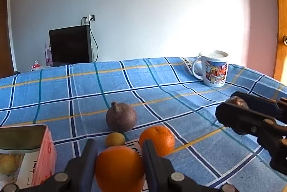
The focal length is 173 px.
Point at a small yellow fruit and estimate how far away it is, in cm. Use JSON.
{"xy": [115, 140], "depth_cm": 23.3}
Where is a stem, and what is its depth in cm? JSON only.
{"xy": [114, 105], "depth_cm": 25.7}
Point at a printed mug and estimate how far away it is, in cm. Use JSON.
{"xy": [213, 68], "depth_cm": 43.6}
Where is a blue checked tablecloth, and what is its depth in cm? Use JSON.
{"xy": [96, 88], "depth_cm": 42.9}
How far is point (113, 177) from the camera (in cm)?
9.7
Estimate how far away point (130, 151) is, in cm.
10.8
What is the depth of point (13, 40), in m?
3.472
